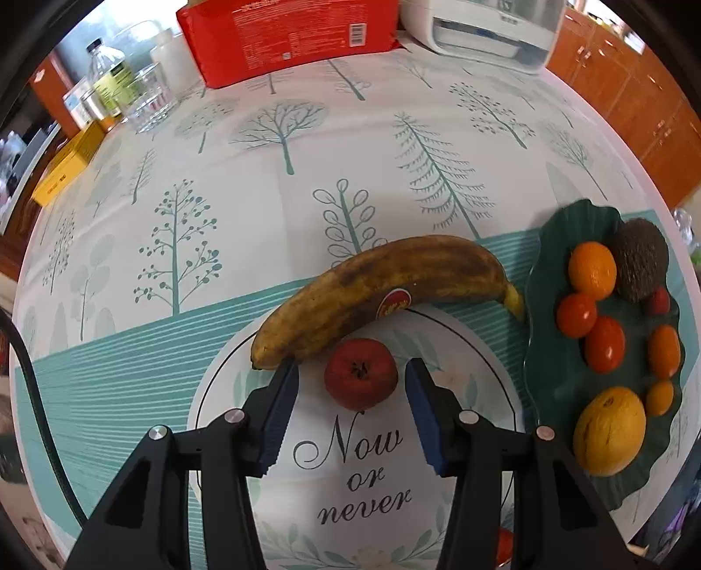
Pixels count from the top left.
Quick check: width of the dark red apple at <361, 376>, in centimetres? approx. 3.3 cm
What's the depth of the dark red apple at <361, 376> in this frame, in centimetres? approx. 11.4 cm
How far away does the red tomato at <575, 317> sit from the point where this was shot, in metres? approx. 0.117 m
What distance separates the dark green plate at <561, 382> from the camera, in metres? approx. 0.119 m
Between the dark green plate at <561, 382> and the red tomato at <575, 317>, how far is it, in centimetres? approx. 4.0 cm
